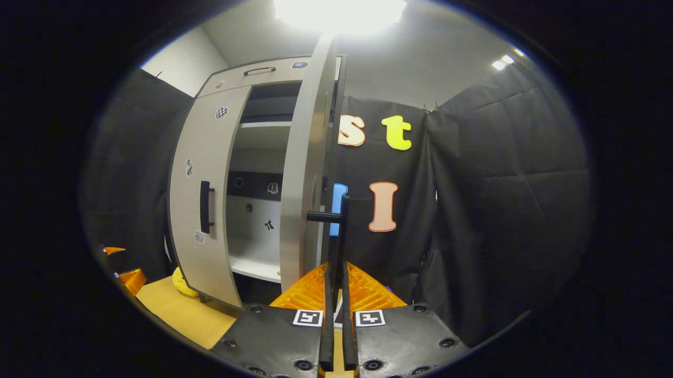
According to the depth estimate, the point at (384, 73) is 72.7 centimeters from the camera.
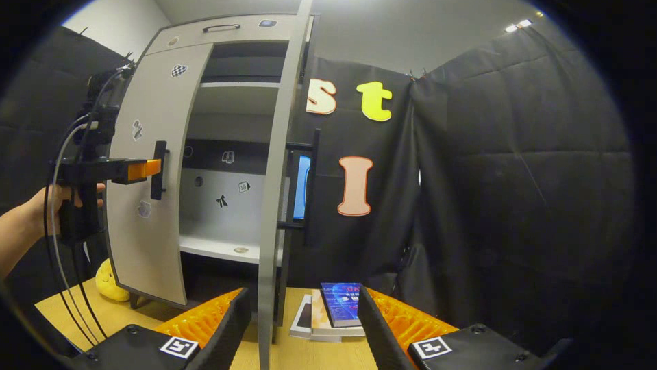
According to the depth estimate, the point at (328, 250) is 76.2 centimeters from the camera.
